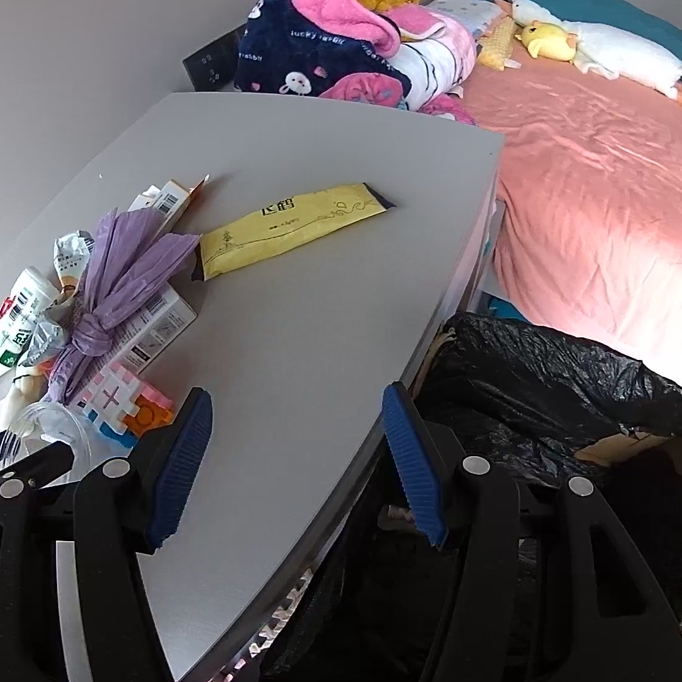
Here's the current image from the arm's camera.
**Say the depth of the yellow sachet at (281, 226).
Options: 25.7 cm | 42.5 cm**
25.7 cm

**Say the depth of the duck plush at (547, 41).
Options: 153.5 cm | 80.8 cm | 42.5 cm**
80.8 cm

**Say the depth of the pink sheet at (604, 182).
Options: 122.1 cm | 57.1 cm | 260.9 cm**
57.1 cm

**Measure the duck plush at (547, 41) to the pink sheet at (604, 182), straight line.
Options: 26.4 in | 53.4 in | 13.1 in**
26.4 in

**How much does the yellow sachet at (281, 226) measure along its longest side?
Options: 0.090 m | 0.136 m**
0.136 m

